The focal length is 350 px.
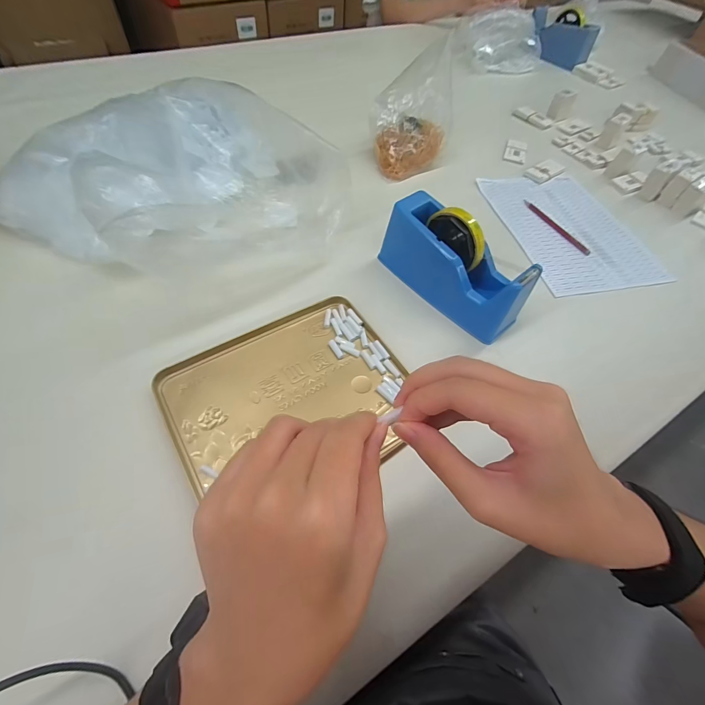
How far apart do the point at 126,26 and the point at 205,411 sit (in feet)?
7.085

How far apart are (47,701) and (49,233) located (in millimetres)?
514

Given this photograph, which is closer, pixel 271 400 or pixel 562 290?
pixel 271 400

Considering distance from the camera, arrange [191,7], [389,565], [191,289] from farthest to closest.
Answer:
1. [191,7]
2. [191,289]
3. [389,565]

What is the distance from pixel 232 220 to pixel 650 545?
562 millimetres

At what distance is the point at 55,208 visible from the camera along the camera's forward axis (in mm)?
455

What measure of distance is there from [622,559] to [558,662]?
125.1cm

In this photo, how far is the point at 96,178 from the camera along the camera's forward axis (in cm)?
36.1

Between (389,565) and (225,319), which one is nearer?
(389,565)

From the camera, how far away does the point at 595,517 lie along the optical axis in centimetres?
15.6

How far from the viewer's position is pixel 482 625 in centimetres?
45.4

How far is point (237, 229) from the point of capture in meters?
0.516

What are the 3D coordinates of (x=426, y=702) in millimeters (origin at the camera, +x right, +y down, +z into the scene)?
(70, 332, 326)

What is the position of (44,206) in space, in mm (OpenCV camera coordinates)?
(-407, -193, 456)

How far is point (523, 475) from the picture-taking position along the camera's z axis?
14.9cm

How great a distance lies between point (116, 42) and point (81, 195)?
1963mm

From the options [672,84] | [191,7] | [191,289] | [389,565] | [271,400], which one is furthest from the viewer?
[191,7]

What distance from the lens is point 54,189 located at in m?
0.445

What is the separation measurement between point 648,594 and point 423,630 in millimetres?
173

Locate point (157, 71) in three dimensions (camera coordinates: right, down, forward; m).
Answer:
(-0.492, -0.708, 0.871)

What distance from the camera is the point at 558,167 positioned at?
0.686 meters

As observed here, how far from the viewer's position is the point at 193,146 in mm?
516
